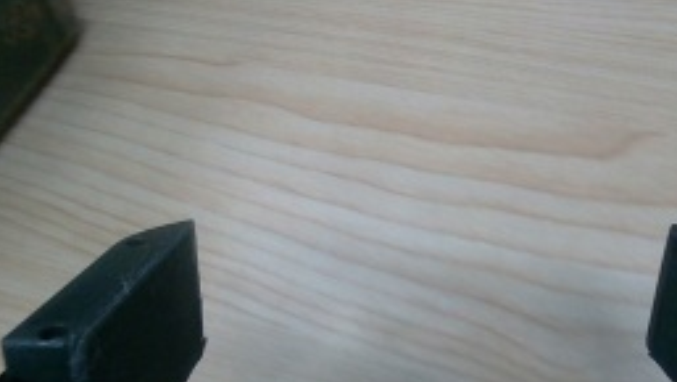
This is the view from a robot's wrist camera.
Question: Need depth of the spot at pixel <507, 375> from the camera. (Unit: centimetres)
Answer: 12.2cm, roughly.

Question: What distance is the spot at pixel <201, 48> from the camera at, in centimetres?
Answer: Around 21.5cm.

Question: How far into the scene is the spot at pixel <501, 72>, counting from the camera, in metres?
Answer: About 0.181m from the camera.

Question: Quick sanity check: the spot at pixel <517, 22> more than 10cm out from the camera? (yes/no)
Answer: Yes.

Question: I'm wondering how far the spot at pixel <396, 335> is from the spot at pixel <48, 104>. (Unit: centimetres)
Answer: Estimated: 15.4cm.

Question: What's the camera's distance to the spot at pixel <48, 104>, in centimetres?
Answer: Around 21.0cm.

